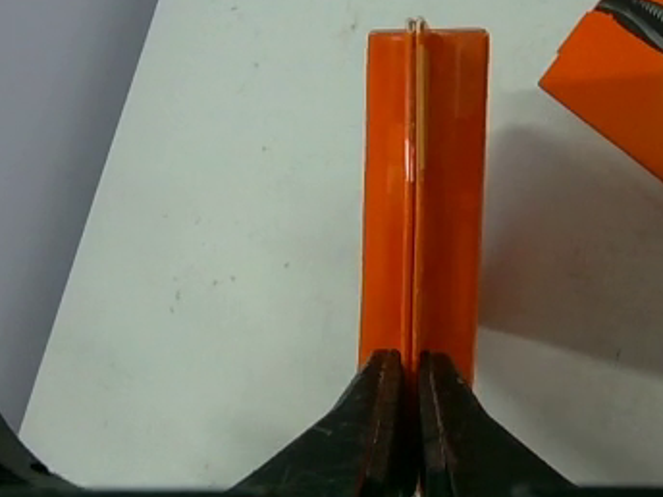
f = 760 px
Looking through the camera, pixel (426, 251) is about 5 inches away.
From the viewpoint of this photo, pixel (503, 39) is 14 inches away.
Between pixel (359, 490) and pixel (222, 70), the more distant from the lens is pixel (222, 70).
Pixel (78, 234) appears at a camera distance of 28 inches.
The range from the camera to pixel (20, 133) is 27 inches.
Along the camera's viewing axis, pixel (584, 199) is 12 inches out.
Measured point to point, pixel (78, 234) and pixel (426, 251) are 25 inches apart.
